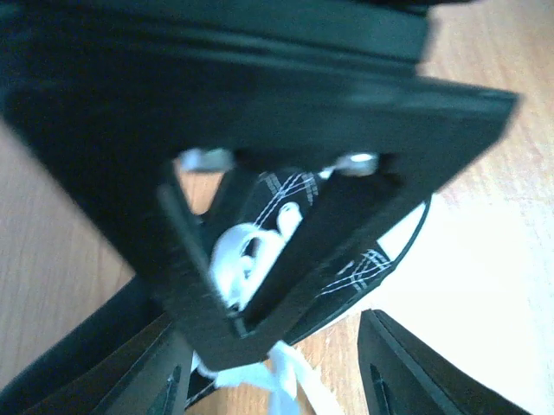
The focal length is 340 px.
Q: Pick the nearer of the surface at (476, 206) and the surface at (99, 348).
A: the surface at (99, 348)
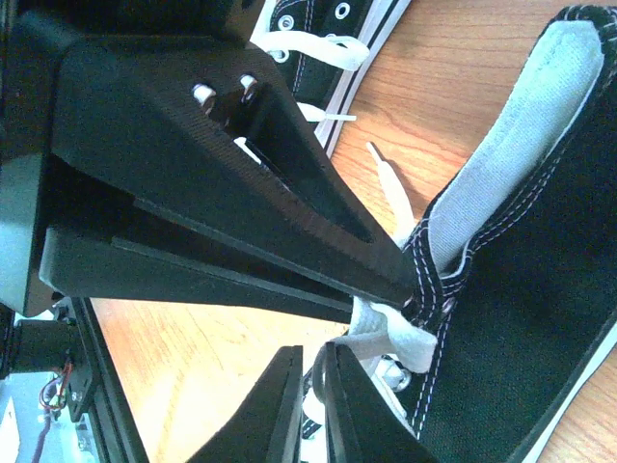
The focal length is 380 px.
Q: Pick the nearer of the surface at (490, 335) and the surface at (36, 280).
A: the surface at (36, 280)
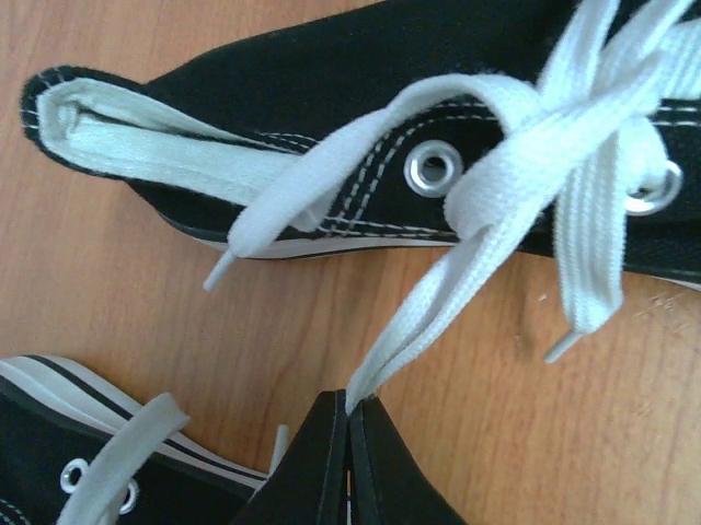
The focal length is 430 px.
Q: Pick the nearer of the surface at (191, 480) and the surface at (168, 42).
A: the surface at (191, 480)
